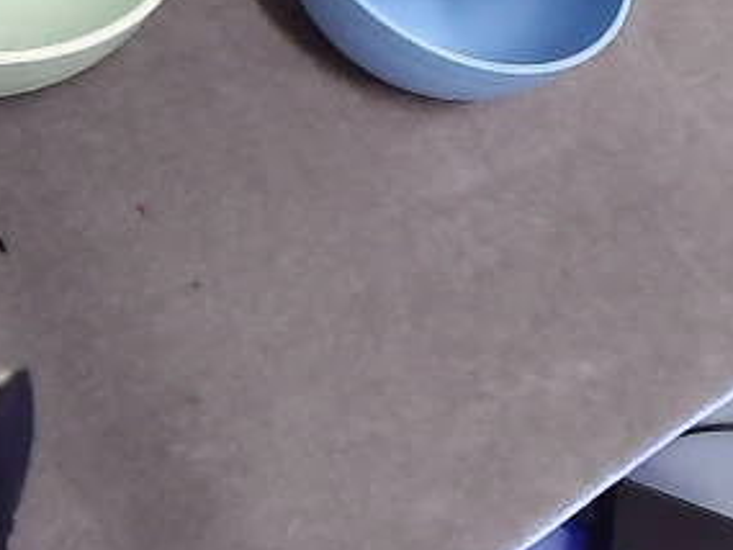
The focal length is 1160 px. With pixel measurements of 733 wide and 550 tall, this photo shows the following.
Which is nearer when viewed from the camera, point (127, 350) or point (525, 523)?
point (127, 350)

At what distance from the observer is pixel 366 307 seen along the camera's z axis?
388 mm

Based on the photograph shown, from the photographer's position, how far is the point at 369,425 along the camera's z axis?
370 millimetres

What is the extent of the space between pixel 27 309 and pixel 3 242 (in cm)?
2.2

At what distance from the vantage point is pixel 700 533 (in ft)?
4.47

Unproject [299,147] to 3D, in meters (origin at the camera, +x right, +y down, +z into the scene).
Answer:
(-0.023, -0.044, 0.406)

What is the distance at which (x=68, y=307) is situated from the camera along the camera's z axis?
1.151 ft

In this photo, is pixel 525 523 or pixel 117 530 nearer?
pixel 117 530

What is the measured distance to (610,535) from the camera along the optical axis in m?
1.32

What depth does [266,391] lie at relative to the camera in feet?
1.19

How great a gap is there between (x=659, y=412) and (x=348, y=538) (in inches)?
5.03

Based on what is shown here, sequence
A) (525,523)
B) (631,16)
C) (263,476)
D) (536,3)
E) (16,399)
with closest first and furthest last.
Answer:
(16,399), (263,476), (525,523), (536,3), (631,16)

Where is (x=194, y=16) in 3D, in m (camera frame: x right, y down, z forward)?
(-0.062, -0.092, 0.414)

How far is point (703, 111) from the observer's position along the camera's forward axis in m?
0.49

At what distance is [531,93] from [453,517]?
177 millimetres

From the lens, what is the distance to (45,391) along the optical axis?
0.34 meters

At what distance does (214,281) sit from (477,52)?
0.477ft

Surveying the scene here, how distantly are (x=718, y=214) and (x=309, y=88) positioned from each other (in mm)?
176

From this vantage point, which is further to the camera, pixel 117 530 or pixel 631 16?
pixel 631 16

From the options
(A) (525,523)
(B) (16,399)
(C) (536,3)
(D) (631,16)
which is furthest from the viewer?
(D) (631,16)

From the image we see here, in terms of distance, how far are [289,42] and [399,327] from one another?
11.6cm

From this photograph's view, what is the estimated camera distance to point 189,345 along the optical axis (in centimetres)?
35.9

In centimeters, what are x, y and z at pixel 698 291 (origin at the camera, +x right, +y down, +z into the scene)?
(12.7, 0.7, 44.5)
